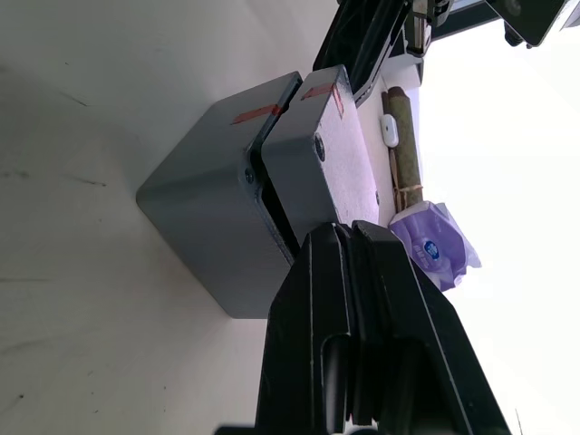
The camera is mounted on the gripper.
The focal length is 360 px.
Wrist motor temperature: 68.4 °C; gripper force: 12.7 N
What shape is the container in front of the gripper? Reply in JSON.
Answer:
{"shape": "rectangular box"}
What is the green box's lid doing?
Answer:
The box is grey, not green, and its lid is partly open.
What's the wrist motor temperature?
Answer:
68.4 °C
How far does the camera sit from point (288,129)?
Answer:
Roughly 9.5 cm from the viewpoint.
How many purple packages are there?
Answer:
Just one
